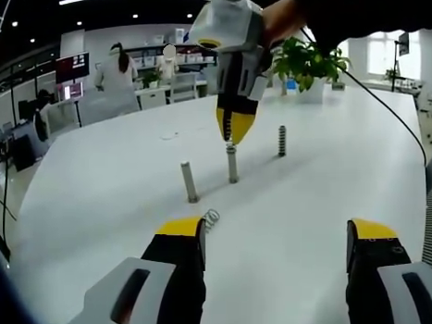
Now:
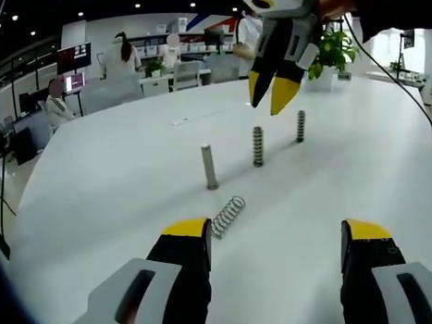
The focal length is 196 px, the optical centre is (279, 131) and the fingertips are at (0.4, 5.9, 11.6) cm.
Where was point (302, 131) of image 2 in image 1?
[284, 146]
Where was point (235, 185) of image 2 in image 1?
[215, 198]
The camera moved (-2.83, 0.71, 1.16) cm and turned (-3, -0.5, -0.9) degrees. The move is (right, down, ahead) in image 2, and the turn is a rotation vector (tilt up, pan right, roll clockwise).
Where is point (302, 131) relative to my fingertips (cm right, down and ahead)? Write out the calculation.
In image 1: (284, 146)
Lens distortion: too large to triangulate
Depth by eye ≈ 36.4 cm
Right of the camera = (x − centre x) × depth / focal length = (302 − 279) × 36.4 / 196 = 4.3 cm
Down from the camera = (y − centre y) × depth / focal length = (131 − 131) × 36.4 / 196 = 0.0 cm
From the fingertips = (right, down, depth) − fingertips = (4.3, 0.0, 36.4) − (0.4, 5.9, 11.6) = (3.9, -5.9, 24.8) cm
If I closed now, would that point be between the fingertips? no
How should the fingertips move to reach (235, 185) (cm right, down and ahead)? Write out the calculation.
In image 1: (215, 198)
Lens distortion: too large to triangulate
Depth by eye ≈ 23.9 cm
Right of the camera ≈ -5.6 cm
Down from the camera ≈ 6.9 cm
From the fingertips = (right, down, depth) − fingertips = (-5.6, 6.9, 23.9) − (0.4, 5.9, 11.6) = (-6.0, 1.0, 12.3) cm
If I closed now, would that point be between the fingertips? no
